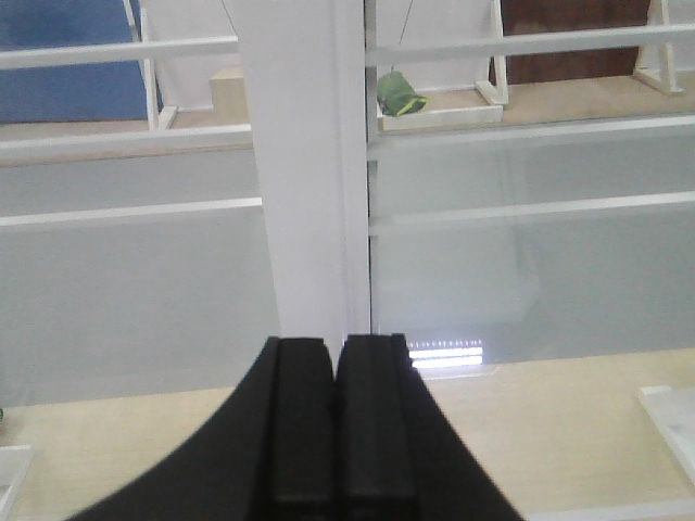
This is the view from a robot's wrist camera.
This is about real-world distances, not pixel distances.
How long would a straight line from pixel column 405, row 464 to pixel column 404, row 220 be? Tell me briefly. ~0.372 m
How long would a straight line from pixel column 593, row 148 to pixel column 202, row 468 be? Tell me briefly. ~0.392 m
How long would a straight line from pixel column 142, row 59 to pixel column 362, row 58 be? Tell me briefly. ~0.165 m
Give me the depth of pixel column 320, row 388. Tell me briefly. 0.098 m from the camera.
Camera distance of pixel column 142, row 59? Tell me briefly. 0.395 m, roughly.
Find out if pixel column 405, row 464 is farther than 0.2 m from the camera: nope
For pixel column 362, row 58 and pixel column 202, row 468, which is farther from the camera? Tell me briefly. I'd go with pixel column 362, row 58.
